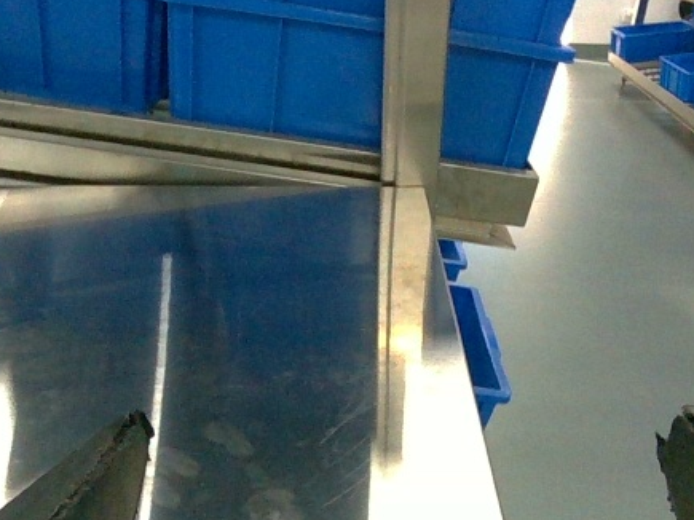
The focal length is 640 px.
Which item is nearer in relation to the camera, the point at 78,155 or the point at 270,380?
the point at 270,380

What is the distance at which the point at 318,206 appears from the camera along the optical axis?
2.306ft

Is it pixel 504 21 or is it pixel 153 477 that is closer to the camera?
pixel 153 477

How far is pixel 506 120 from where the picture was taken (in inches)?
31.38

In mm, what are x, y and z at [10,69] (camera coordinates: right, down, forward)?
(-436, -247, 834)

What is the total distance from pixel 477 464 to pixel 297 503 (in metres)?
0.107

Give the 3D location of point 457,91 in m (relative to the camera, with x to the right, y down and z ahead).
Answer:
(0.133, -0.203, 0.785)

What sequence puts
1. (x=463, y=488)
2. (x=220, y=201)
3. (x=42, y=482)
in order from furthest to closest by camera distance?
(x=220, y=201), (x=463, y=488), (x=42, y=482)

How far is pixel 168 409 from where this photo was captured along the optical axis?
1.341 ft

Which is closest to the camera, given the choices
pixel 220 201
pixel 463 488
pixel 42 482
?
pixel 42 482

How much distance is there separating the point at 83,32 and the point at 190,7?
16.5cm

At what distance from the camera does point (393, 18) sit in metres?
0.662

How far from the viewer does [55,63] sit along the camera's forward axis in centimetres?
82.6

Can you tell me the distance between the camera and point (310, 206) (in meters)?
0.704

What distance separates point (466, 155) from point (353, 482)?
556 mm

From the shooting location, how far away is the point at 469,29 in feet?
2.452

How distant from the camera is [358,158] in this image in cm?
78.7

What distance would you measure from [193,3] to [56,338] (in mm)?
431

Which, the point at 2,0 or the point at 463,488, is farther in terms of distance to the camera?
the point at 2,0

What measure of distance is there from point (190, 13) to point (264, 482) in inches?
22.70

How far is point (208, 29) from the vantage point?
29.58 inches

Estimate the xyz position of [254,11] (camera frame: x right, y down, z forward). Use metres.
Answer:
(-0.105, -0.280, 0.733)

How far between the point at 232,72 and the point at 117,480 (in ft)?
2.426
